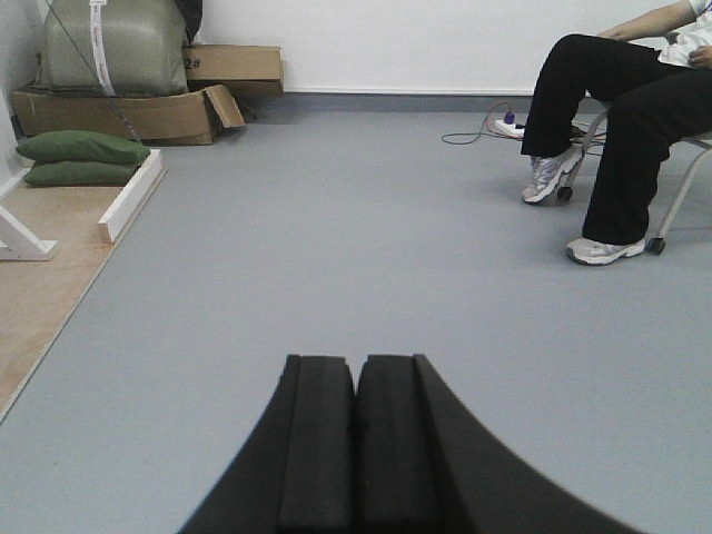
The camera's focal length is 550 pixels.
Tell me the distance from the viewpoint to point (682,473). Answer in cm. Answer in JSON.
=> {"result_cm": 117.3}
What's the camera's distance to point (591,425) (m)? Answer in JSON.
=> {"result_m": 1.281}
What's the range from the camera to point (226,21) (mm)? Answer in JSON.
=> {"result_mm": 2989}
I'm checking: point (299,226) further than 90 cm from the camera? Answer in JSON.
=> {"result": true}
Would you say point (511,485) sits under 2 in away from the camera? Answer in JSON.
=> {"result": false}
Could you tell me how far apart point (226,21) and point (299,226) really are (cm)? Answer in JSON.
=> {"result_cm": 154.9}
